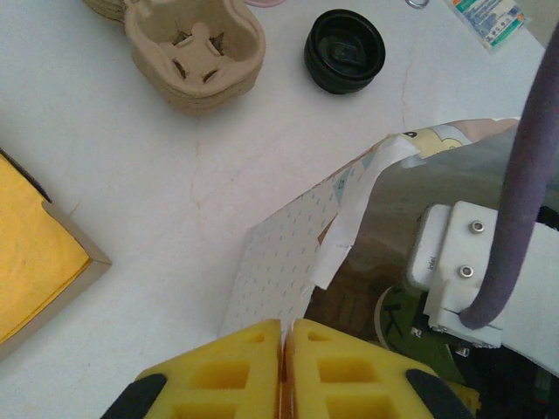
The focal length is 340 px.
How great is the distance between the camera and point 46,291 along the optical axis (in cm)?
27.3

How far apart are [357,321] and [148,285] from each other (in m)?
0.196

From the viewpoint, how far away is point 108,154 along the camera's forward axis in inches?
13.09

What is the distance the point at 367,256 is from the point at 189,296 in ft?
0.555

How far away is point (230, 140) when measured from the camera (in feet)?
1.201

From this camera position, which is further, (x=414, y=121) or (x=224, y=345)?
(x=414, y=121)

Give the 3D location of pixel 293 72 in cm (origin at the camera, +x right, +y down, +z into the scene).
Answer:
(1.6, -16.0, 40.2)

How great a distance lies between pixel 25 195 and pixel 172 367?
0.295 metres

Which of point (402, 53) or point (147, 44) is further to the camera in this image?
point (402, 53)

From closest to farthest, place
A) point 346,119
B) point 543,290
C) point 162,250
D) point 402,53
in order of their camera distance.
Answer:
point 543,290, point 162,250, point 346,119, point 402,53

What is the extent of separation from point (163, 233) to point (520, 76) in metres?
0.537

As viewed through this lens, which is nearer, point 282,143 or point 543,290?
point 543,290

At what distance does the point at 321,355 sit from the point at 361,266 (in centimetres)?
26.3

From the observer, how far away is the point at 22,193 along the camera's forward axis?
285 millimetres

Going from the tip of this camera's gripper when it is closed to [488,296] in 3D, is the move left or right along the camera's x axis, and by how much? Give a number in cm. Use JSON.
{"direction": "right", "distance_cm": 5.7}

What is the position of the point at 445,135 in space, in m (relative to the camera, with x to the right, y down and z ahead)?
(0.059, -0.026, 0.121)

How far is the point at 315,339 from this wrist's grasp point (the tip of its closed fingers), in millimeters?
16

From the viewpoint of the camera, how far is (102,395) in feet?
0.954

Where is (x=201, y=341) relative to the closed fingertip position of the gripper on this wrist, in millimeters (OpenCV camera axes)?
(-75, 89, 225)

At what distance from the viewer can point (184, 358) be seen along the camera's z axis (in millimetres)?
70

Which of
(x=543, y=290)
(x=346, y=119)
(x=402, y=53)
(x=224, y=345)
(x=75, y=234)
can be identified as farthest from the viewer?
(x=402, y=53)

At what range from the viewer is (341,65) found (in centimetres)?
39.1

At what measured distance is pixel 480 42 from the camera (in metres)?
0.489

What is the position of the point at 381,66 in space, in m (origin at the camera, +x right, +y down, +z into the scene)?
(0.114, -0.160, 0.385)

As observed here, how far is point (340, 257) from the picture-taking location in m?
0.101

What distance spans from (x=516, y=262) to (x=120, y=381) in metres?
0.321

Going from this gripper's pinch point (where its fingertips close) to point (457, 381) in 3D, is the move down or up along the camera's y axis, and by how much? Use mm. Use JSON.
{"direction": "down", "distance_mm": 57}
